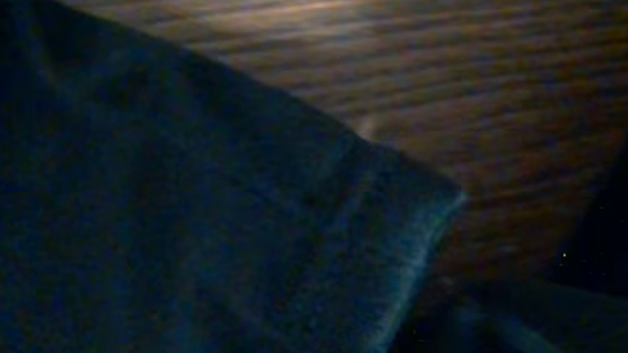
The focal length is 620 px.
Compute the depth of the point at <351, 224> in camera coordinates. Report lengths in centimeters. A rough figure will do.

10 centimeters.

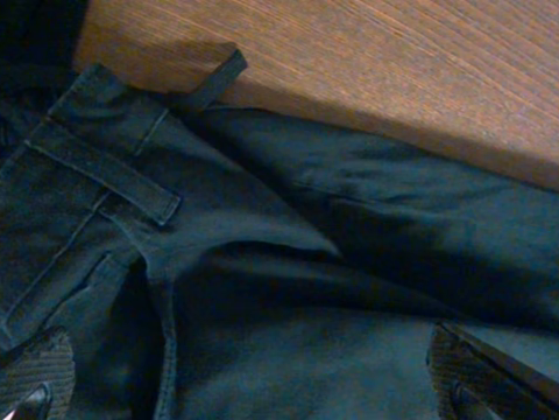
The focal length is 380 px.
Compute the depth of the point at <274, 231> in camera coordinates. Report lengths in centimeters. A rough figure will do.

19 centimeters.

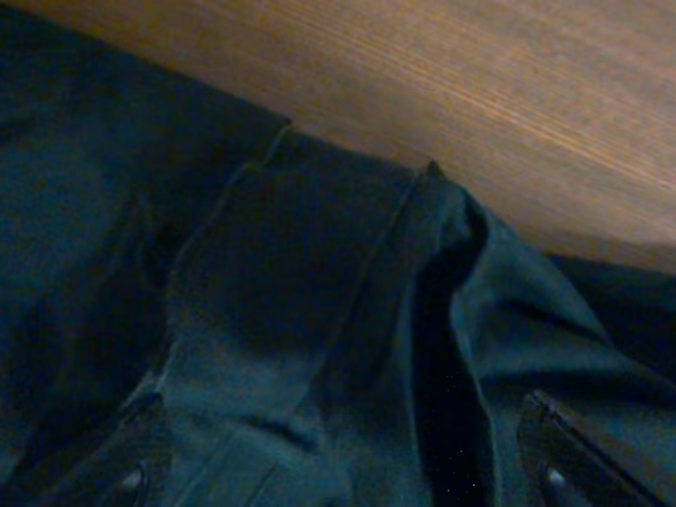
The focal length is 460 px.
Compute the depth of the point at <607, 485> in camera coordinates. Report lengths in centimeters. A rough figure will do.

6 centimeters.

